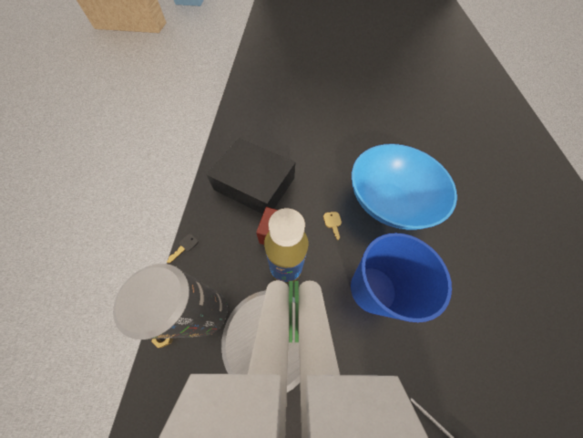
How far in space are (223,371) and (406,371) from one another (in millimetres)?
212

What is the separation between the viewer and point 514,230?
0.343m

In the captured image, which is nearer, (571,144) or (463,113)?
(463,113)

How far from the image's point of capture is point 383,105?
1.567 ft

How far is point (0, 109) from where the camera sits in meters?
1.401

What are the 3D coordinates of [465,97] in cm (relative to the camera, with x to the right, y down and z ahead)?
(40.2, -28.0, 49.9)

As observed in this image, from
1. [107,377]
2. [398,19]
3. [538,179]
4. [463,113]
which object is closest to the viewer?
[538,179]

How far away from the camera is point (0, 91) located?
1481 millimetres

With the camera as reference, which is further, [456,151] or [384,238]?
[456,151]

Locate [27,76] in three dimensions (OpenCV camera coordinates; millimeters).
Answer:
(-1908, -1031, 1568)

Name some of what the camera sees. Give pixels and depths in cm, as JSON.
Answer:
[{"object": "cup", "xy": [402, 279], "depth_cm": 27.7}, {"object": "bottle", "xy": [286, 252], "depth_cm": 19.5}, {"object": "can", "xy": [168, 305], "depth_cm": 15.5}, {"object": "bowl", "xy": [404, 187], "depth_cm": 37.0}, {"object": "key", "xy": [332, 222], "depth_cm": 33.7}]

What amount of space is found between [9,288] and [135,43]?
1.983m

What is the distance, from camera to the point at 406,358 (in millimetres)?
259

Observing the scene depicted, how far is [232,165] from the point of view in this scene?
0.334m

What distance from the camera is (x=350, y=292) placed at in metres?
0.292

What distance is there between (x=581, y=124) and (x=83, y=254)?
10.103 ft

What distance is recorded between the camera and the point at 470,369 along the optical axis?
0.256 m

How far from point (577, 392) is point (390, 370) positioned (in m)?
0.214
